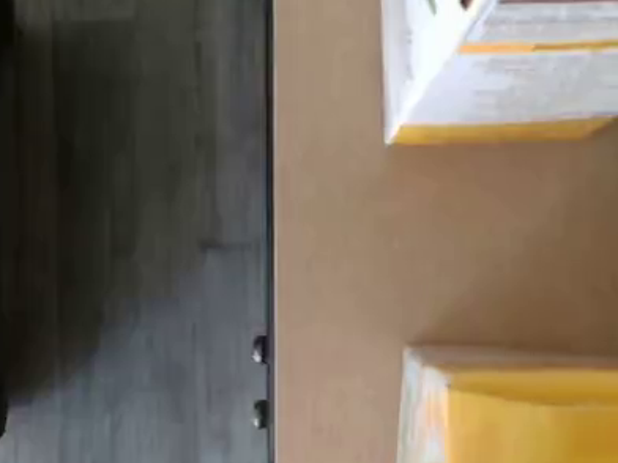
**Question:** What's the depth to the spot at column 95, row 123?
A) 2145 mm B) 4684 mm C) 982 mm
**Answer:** C) 982 mm

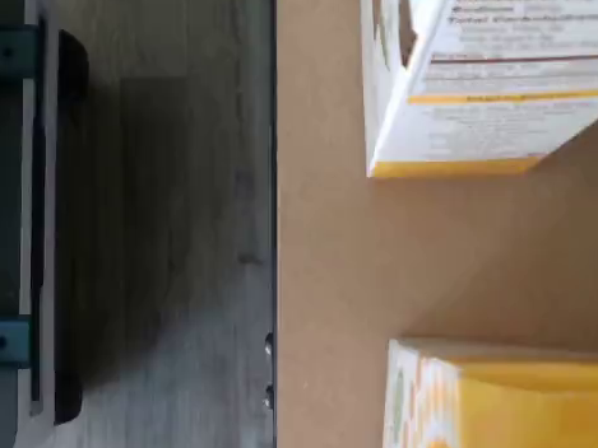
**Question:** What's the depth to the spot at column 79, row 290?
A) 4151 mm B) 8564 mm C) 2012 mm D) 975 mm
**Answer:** D) 975 mm

